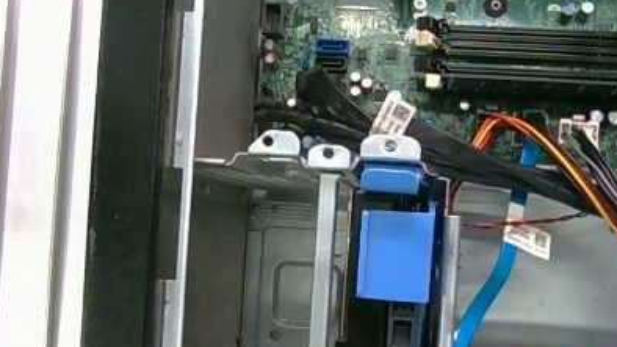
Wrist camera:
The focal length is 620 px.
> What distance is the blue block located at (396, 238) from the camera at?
18.3 centimeters.
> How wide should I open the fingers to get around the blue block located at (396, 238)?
2.1 centimeters.
